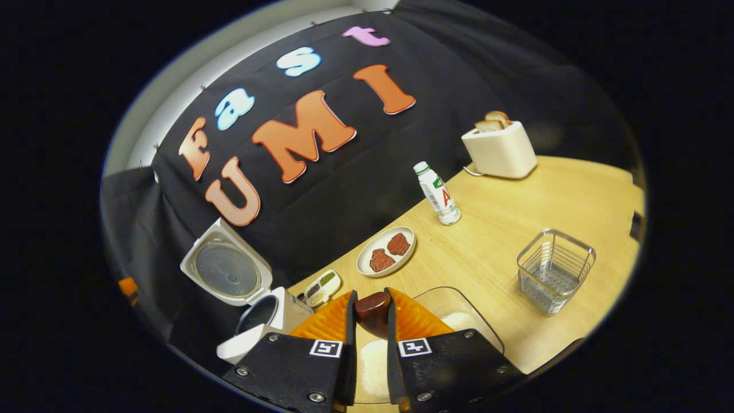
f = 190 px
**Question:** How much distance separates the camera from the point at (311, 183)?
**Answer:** I'd estimate 0.738 m.

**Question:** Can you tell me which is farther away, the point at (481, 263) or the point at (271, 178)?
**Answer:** The point at (271, 178) is deeper.

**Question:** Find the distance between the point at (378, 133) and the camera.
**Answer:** 0.704 m from the camera.

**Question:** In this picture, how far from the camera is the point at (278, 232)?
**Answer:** Its depth is about 0.791 m.

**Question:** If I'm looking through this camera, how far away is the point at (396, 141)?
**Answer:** Depth: 0.723 m.

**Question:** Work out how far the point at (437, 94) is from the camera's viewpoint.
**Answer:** The point at (437, 94) sits about 0.659 m away.

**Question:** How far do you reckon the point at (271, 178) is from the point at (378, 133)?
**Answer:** About 0.505 m apart.

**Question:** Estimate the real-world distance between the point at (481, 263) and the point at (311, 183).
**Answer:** Around 0.686 m.

